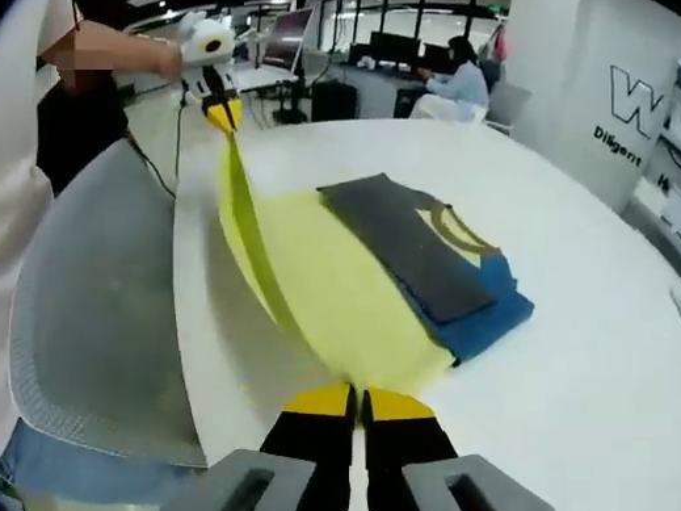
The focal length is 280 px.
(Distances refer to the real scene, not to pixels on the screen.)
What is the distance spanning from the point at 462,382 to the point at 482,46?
9.210 feet

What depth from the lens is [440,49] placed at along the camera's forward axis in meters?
2.696

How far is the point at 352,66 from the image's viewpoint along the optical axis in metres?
2.355

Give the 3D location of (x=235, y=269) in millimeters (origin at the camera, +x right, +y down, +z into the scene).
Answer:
(-130, 18, 327)

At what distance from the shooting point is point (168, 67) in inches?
11.58

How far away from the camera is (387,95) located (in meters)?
2.060

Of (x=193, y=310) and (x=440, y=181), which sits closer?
(x=193, y=310)

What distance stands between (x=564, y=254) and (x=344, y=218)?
0.419m

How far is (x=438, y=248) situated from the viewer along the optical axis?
37.3 centimetres

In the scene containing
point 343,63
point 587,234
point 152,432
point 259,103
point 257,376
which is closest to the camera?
point 152,432

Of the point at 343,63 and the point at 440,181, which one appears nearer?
the point at 440,181

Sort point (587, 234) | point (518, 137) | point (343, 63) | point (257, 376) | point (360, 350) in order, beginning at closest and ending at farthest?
point (257, 376) → point (360, 350) → point (587, 234) → point (518, 137) → point (343, 63)

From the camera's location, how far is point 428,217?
428mm

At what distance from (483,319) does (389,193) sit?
26.9 cm

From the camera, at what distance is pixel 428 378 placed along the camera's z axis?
0.238m

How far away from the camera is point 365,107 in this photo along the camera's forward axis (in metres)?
2.364

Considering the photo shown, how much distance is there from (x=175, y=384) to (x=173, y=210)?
1.023 ft

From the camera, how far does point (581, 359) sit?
0.802ft

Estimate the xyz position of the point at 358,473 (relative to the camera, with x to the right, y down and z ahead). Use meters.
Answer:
(0.013, 0.177, 0.175)

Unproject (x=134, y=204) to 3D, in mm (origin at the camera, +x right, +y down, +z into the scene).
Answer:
(-299, -74, 317)

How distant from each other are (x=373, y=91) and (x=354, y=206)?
2269 mm

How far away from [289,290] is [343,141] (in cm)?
47.8

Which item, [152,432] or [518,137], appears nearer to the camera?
[152,432]
